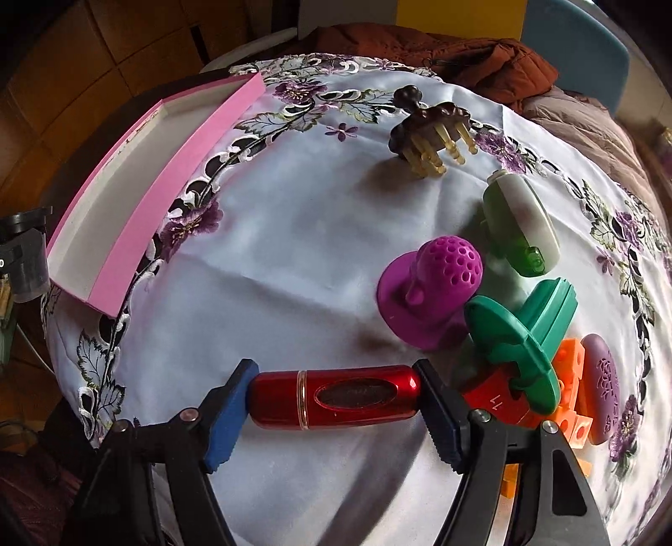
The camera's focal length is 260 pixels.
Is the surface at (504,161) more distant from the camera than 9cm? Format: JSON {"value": true}
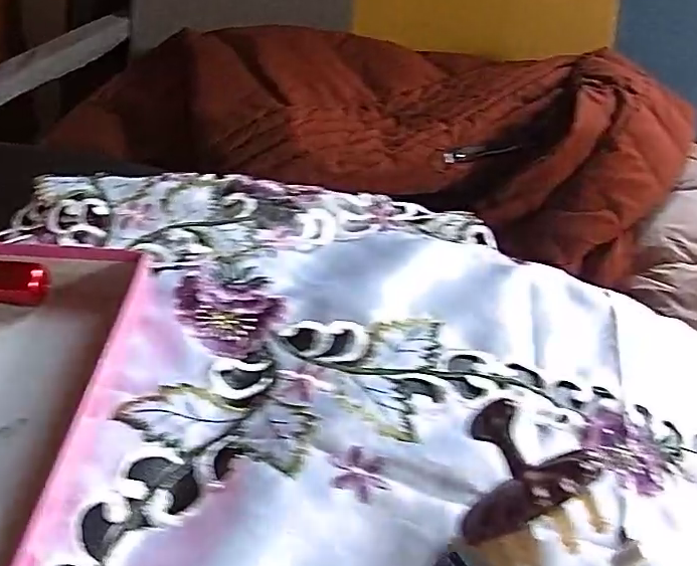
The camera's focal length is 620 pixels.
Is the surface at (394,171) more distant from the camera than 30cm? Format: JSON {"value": true}
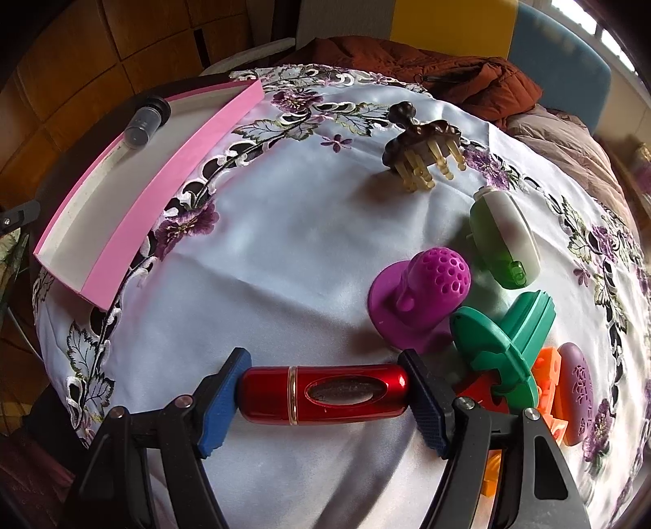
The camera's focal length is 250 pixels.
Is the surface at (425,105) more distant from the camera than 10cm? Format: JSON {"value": true}
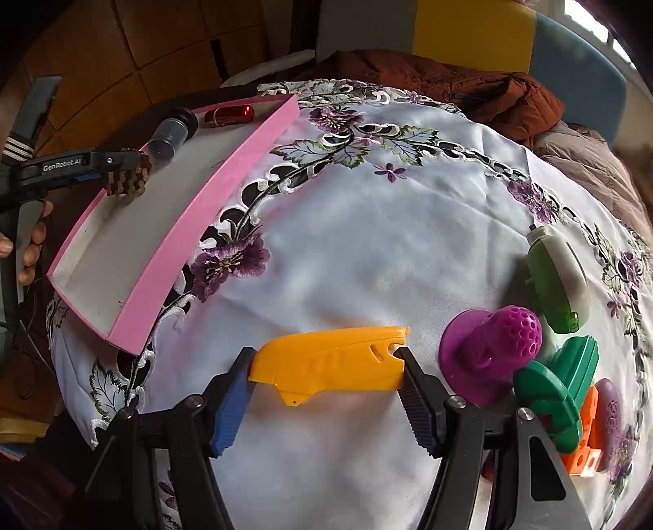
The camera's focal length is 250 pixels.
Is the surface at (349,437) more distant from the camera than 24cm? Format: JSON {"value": false}
